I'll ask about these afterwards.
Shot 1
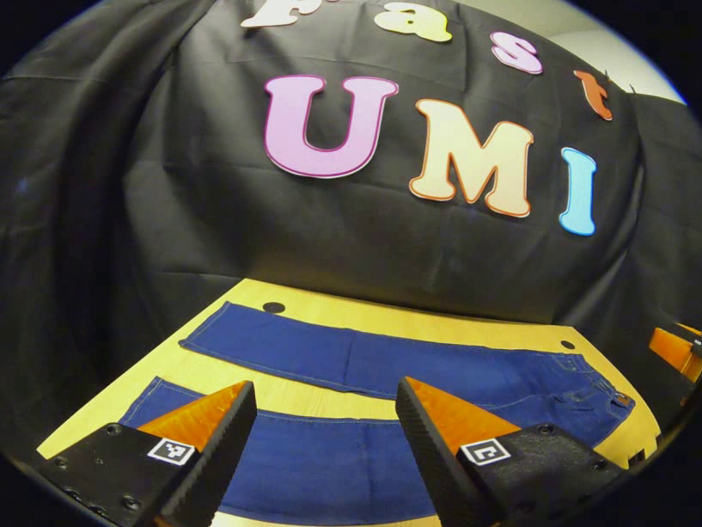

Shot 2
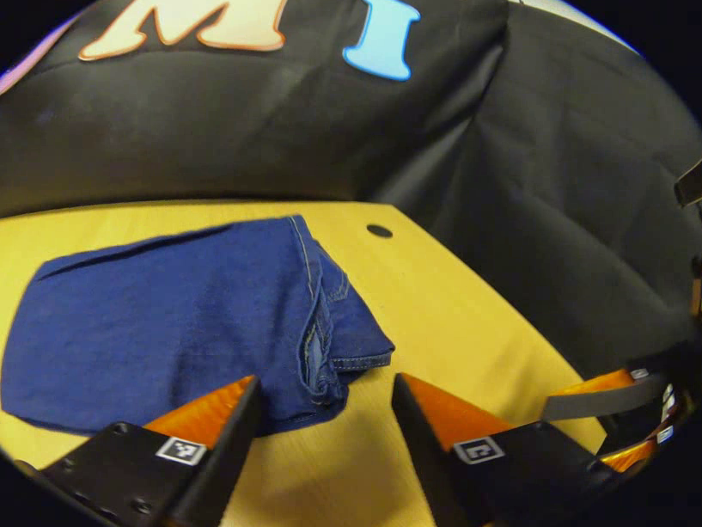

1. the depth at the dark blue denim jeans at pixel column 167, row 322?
18.4cm
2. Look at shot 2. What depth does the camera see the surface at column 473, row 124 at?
52.8cm
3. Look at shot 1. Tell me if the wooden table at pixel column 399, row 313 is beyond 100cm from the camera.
Nope
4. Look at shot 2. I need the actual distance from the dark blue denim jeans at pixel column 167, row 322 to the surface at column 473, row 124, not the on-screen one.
70.6cm
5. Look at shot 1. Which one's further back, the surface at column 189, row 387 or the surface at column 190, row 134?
The surface at column 190, row 134
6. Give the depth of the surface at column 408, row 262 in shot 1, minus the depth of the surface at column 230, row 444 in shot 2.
53.6cm
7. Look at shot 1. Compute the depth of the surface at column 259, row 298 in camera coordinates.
59.0cm
